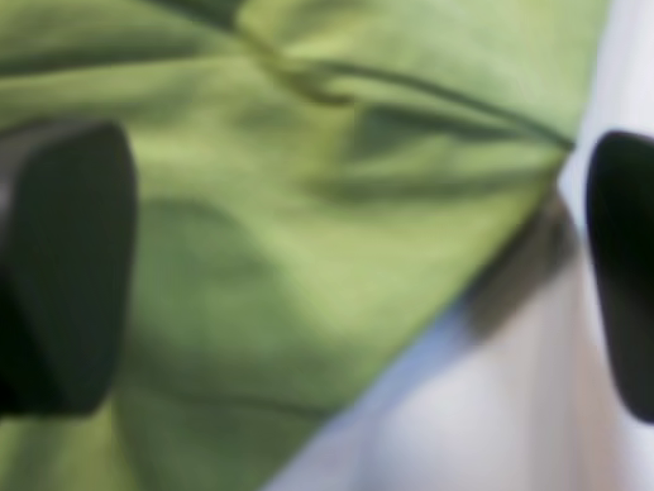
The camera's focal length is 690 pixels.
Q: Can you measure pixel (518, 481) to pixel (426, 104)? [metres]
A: It's about 0.067 m.
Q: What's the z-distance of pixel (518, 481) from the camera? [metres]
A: Somewhere near 0.120 m.
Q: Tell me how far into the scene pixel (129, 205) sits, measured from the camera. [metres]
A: Somewhere near 0.092 m.
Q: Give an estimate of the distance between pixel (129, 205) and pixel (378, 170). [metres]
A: ~0.047 m
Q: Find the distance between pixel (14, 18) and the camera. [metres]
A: That's 0.128 m.
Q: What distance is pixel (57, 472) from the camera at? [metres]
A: Its depth is about 0.118 m.
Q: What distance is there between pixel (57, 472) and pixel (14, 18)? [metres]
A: 0.081 m
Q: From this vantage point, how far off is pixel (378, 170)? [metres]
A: I'd say 0.123 m.
